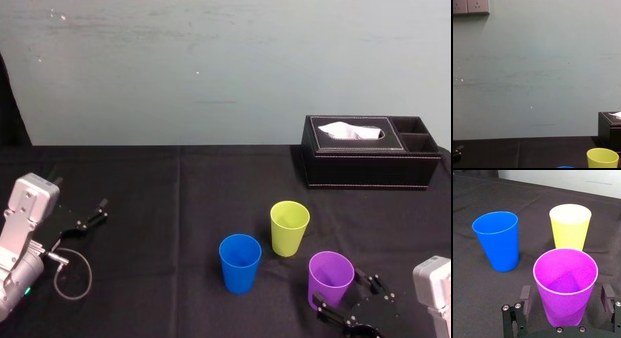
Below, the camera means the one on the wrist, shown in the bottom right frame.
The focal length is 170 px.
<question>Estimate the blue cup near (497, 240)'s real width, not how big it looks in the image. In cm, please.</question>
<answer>5.4</answer>
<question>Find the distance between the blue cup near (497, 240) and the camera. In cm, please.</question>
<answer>23.3</answer>
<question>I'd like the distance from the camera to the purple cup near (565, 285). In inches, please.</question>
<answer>8.7</answer>
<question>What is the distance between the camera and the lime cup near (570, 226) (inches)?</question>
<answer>9.6</answer>
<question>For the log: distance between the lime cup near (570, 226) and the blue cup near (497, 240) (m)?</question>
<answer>0.101</answer>
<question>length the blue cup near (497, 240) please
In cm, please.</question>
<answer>9.4</answer>
